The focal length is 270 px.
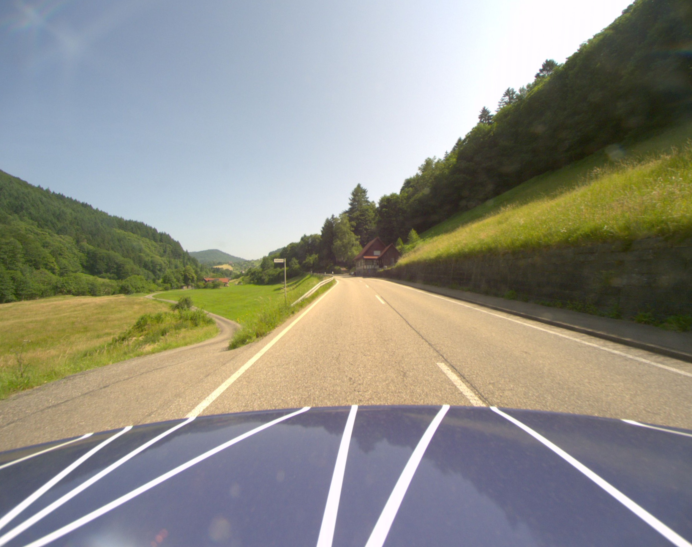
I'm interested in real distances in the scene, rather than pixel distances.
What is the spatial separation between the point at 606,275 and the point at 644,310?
4.46 feet

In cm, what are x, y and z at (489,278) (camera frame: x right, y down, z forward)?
(725, 25, 1331)

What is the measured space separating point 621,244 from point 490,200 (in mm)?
70266

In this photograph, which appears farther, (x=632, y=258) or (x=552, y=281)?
(x=552, y=281)

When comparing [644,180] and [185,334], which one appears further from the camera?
[185,334]

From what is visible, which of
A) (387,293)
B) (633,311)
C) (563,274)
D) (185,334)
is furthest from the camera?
(185,334)

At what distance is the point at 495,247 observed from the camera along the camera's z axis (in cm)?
1308

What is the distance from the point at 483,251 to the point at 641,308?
8517 millimetres

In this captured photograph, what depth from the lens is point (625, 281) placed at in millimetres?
6545

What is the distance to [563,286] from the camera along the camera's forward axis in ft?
27.8

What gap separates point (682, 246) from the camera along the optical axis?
541cm

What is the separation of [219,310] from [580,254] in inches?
2933

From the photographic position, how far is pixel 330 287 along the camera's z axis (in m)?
23.3

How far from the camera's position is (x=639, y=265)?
6258 millimetres

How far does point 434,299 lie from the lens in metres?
14.0

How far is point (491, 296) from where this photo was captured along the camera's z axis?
12.8 metres

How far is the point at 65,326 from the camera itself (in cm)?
4983

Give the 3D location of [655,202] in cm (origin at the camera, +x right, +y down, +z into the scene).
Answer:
(789, -181, 656)

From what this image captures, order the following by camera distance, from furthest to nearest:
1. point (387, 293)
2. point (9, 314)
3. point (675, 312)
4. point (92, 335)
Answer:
point (9, 314) → point (92, 335) → point (387, 293) → point (675, 312)

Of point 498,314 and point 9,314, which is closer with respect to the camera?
point 498,314

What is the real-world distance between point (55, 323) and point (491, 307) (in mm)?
69527

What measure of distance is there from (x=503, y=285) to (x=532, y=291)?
2.01 metres

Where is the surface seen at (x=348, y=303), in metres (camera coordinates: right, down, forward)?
(0.19, 1.48, 13.52)
